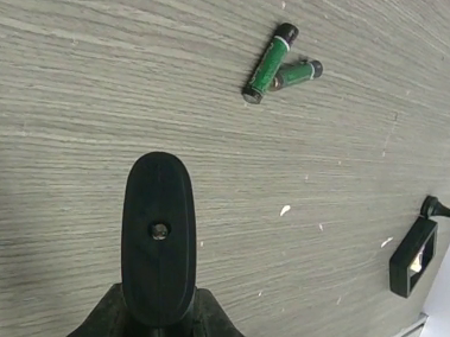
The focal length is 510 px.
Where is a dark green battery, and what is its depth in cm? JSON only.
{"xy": [286, 31], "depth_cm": 25.9}
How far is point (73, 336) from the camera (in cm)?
10.2
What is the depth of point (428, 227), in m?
0.563
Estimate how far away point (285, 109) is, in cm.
29.6
